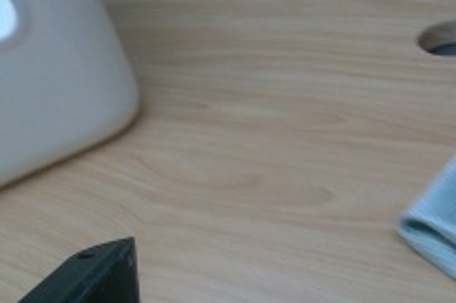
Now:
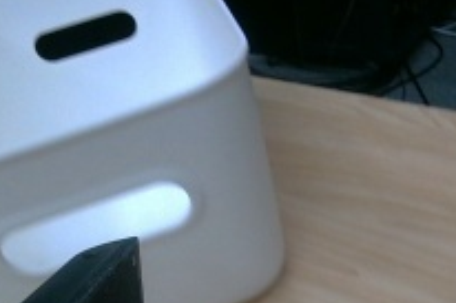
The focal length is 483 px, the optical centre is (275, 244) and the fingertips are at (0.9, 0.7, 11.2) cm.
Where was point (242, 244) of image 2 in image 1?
[81, 64]
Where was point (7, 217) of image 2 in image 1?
out of view
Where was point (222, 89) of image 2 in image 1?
out of view
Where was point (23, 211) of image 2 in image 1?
out of view
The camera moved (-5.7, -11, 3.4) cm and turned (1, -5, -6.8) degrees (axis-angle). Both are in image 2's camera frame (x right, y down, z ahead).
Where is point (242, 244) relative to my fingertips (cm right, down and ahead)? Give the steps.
Match in image 1: (81, 64)
Lens distortion: small
Without the rotation = (81, 64) rotated by (-1, 5, 6.8) degrees = (150, 60)
Parallax in y = 60 - 244 = -184 px
Pixels from centre = 60 - 244 = -184 px
Depth = (focal length · move down - pixels from centre · move ahead) / parallax = (483 · (-11) - (-184) · 3.4) / (-184) = (-5313 - (-625.6)) / (-184) = -4687.4 / (-184) = 25.5 cm
Right of the camera = (x - centre x) · depth / focal length = (242 - 275) · 25.5 / 483 = -1.7 cm
Down from the camera = (y - centre y) · depth / focal length = (244 - 244) · 25.5 / 483 = 0.0 cm
From the fingertips = (right, down, depth) - fingertips = (-1.7, 0.0, 25.5) - (0.9, 0.7, 11.2) = (-2.6, -0.7, 14.3) cm
If I closed now, would that point be between the fingertips? no
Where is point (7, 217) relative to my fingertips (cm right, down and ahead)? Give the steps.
Match in image 1: out of view, so can't triangulate
Depth by eye ≈ 20.1 cm
Right of the camera = (x - centre x) · depth / focal length = (7 - 275) · 20.1 / 483 = -11.2 cm
Down from the camera = (y - centre y) · depth / focal length = (217 - 244) · 20.1 / 483 = -1.1 cm
From the fingertips = (right, down, depth) - fingertips = (-11.2, -1.1, 20.1) - (0.9, 0.7, 11.2) = (-12.1, -1.8, 8.9) cm
If I closed now, would that point be between the fingertips? no
